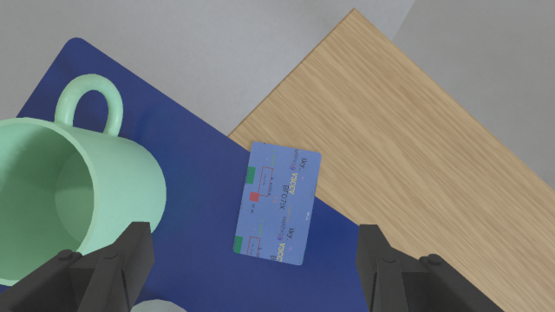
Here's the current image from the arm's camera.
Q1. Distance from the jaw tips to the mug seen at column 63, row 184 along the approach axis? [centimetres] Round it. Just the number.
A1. 15

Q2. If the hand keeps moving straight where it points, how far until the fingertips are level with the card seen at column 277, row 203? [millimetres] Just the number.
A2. 136

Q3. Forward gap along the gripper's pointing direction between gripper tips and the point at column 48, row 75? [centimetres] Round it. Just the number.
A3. 19

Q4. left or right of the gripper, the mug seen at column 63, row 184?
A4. left

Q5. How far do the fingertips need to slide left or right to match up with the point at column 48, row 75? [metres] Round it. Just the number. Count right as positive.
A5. -0.18

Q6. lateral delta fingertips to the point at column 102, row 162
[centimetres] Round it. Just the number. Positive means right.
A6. -9

